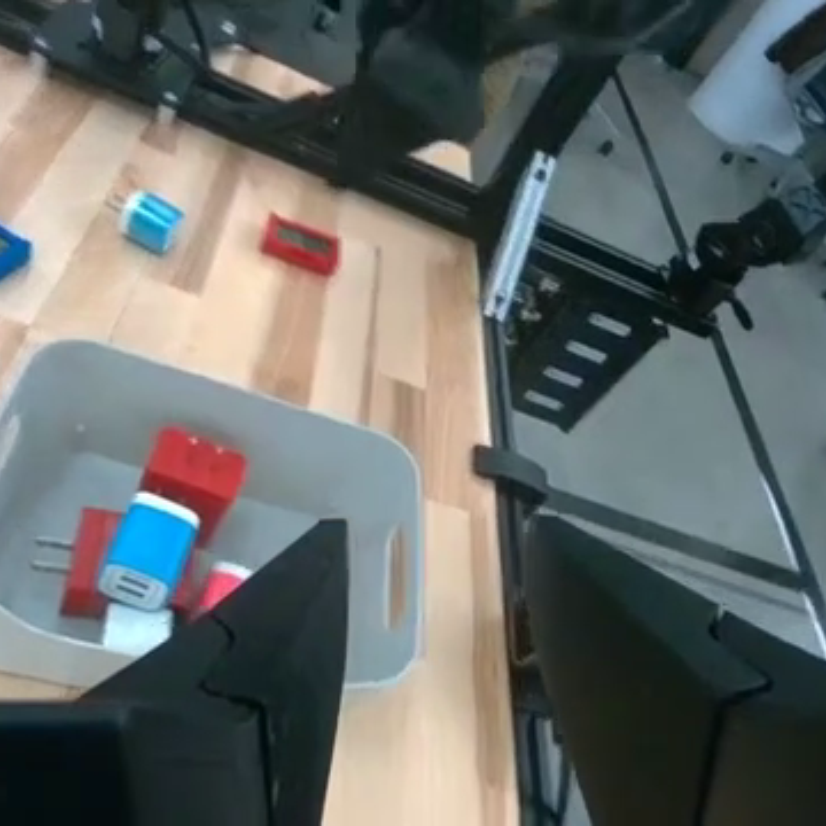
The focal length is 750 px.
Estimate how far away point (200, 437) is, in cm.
39.5
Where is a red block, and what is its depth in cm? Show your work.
Pixel: (193, 469)
Edges: (146, 469), (231, 503)
Size in the image = √((231 - 146)² + (503 - 469)²) = 92 px
Real size ≈ 4.3 cm
Distance = focal length · real size / size in the image = 750 · 4.3 / 92 = 35.1 cm
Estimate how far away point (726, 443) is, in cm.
238.0
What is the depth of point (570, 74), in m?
0.623
